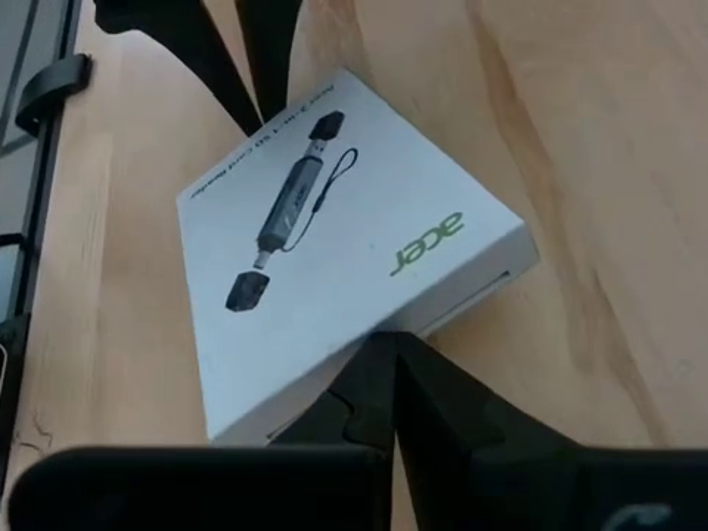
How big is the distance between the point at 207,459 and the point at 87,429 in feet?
0.613

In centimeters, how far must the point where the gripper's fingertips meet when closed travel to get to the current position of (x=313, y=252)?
3.1

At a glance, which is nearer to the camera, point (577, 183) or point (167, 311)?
point (577, 183)

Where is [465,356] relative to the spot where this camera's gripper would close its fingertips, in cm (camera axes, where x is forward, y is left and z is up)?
(3.3, -2.5, -0.7)

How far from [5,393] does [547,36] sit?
261 millimetres

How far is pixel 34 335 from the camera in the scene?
225mm

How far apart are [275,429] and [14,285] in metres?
0.207

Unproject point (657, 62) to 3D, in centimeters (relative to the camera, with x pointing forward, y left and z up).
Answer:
(15.5, -9.7, 6.5)

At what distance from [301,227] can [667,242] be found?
0.327 feet

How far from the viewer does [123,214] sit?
0.771ft

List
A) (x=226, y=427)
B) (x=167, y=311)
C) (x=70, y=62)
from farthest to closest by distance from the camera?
(x=70, y=62)
(x=167, y=311)
(x=226, y=427)

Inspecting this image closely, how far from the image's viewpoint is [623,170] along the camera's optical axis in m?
0.146

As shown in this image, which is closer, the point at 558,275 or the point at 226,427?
the point at 226,427

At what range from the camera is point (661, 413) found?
117mm

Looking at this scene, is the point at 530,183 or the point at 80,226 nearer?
the point at 530,183

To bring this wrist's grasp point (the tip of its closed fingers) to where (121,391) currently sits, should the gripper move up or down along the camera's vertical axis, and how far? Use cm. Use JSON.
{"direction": "down", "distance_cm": 3.1}

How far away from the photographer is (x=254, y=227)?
0.136m

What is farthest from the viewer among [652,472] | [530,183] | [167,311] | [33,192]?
[33,192]

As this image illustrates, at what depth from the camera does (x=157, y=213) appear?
0.225 metres

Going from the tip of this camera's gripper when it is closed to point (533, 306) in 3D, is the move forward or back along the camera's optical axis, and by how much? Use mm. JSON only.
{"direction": "forward", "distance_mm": 31}

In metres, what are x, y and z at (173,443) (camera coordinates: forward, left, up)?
(0.169, 0.064, -0.063)

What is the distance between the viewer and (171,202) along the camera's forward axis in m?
0.223

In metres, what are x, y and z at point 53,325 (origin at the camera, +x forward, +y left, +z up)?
(0.222, 0.142, -0.028)

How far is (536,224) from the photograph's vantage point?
150 millimetres

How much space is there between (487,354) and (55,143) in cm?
29.2

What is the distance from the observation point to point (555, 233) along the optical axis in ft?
0.480

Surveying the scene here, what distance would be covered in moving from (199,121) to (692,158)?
205mm
